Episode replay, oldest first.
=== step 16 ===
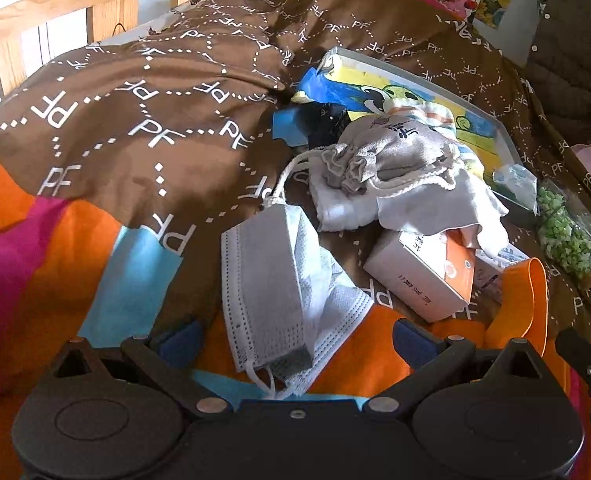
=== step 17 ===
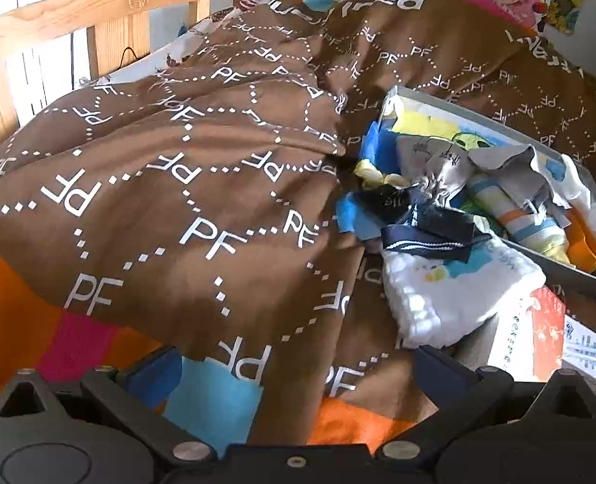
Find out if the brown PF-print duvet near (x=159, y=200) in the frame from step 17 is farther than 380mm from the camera no
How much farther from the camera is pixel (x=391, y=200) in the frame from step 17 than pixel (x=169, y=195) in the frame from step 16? 111mm
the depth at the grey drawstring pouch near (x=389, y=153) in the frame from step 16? 220mm
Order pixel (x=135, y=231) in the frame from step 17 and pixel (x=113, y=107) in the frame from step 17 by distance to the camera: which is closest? pixel (x=135, y=231) in the frame from step 17
